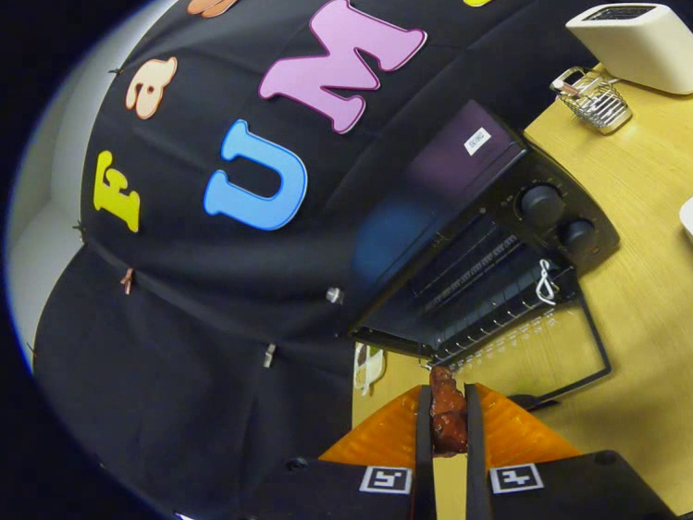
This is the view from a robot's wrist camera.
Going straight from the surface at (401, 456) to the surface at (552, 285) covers 26.9 cm.
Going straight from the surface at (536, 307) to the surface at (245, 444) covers 106.5 cm.
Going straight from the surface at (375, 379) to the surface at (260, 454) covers 63.3 cm.
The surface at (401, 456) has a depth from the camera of 7.9 cm.
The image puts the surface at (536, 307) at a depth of 28.8 cm.
